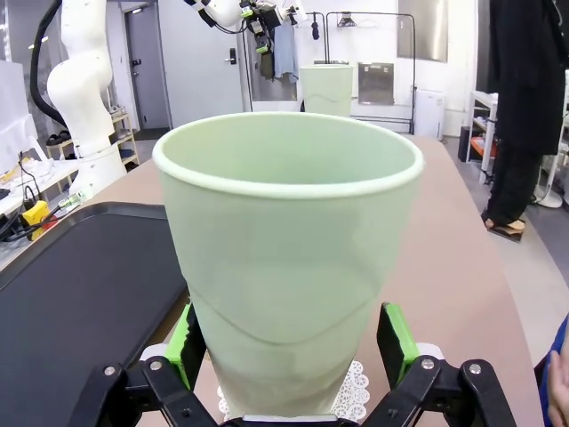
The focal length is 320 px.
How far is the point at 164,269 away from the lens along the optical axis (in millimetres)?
298

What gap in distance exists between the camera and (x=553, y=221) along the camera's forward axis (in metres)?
1.83

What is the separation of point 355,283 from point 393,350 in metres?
0.05

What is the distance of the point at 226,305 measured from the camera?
0.264 ft

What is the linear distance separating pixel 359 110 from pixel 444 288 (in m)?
3.74

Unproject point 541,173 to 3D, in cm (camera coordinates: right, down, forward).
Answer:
(229.3, -45.7, 224.4)

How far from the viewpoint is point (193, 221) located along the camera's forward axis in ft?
0.22

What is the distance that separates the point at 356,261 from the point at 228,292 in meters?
0.03

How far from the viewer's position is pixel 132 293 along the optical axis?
27.0 centimetres

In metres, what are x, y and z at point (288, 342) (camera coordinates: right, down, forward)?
(0.000, 0.032, 0.084)

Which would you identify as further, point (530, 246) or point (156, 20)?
point (156, 20)

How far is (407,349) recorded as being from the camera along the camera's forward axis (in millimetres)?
100

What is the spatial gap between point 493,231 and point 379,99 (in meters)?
2.30

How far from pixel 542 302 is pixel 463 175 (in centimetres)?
156.4

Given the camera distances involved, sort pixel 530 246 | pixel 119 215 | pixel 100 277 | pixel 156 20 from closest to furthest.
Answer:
1. pixel 100 277
2. pixel 119 215
3. pixel 530 246
4. pixel 156 20

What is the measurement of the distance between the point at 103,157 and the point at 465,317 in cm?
74.5

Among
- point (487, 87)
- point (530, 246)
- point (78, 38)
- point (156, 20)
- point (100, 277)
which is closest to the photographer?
point (100, 277)

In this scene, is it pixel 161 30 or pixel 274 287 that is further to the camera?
pixel 161 30

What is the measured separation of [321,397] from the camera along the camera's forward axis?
0.366 ft

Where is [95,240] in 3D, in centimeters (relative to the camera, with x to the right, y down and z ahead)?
(-23.7, 2.0, 35.1)

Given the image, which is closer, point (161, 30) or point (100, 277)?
point (100, 277)

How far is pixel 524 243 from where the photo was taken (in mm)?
1665

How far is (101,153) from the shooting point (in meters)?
0.65
